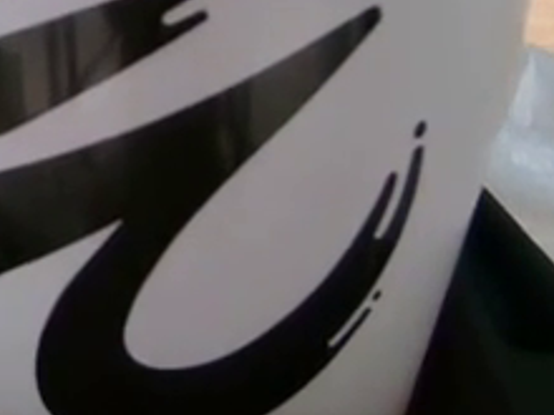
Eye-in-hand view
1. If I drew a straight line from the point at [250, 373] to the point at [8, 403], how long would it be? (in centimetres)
2.2 cm.
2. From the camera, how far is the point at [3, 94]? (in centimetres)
5.9 cm.
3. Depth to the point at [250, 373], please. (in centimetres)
7.5 cm.
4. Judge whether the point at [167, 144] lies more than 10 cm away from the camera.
No.
